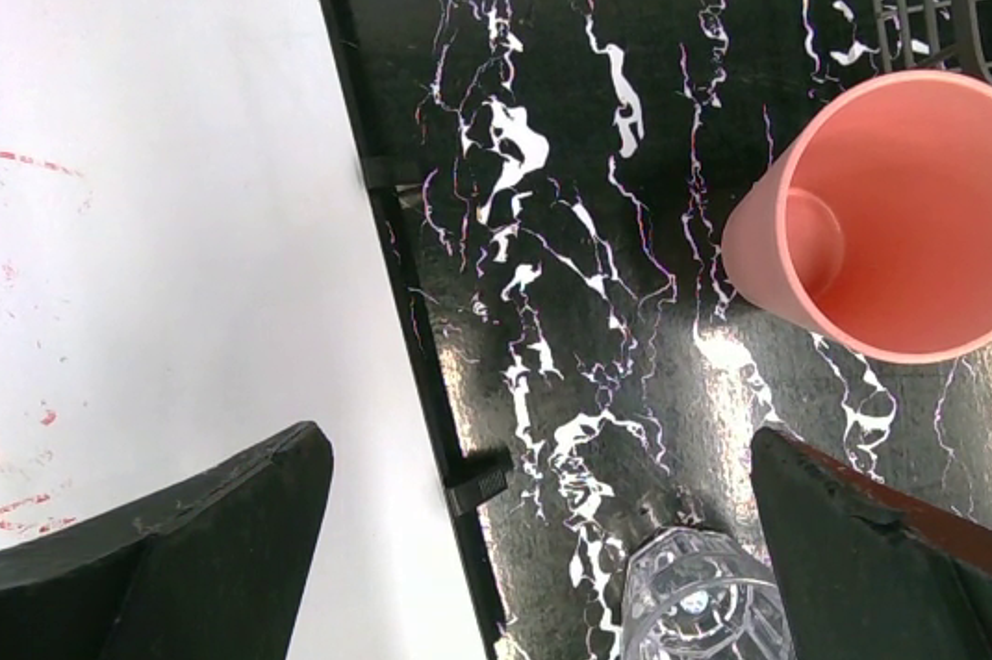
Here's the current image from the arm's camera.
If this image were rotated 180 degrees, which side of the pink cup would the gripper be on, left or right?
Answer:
Right.
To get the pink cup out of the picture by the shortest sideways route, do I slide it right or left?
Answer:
Right.
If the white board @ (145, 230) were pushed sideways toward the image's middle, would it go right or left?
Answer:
Right.
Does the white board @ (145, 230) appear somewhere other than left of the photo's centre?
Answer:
No.
